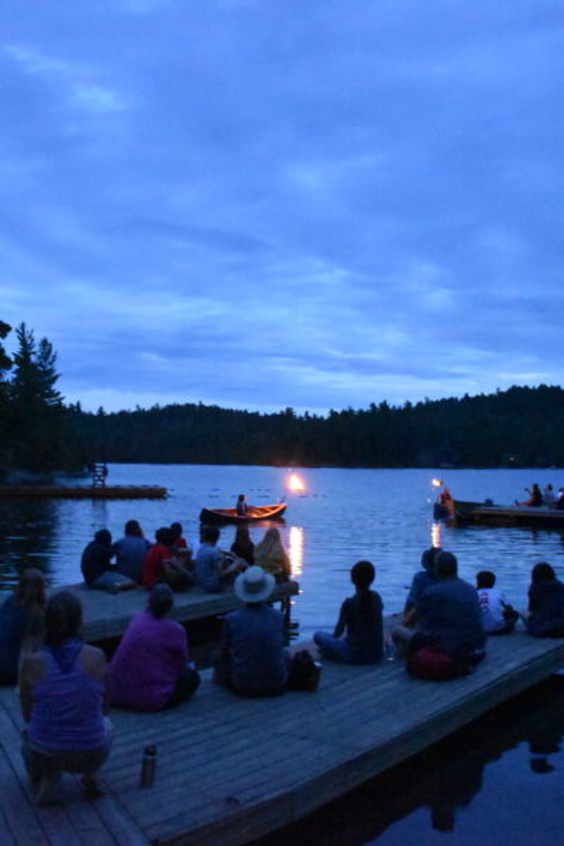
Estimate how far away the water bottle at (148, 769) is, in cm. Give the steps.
Endpoints: (150, 744), (146, 789)
True size ≈ 35.8 cm
Apparent size = √((150 − 146)² + (789 − 744)²) = 45 px
Focal length ≈ 780 px
Distance = focal length × true size ÷ apparent size = 780 × 35.8 ÷ 45 = 620.5 cm
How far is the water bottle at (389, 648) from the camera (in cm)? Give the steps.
Endpoints: (389, 635), (390, 661)
True size ≈ 37.8 cm
Apparent size = √((390 − 389)² + (661 − 635)²) = 26 px
Distance = focal length × true size ÷ apparent size = 780 × 37.8 ÷ 26 = 1134.0 cm
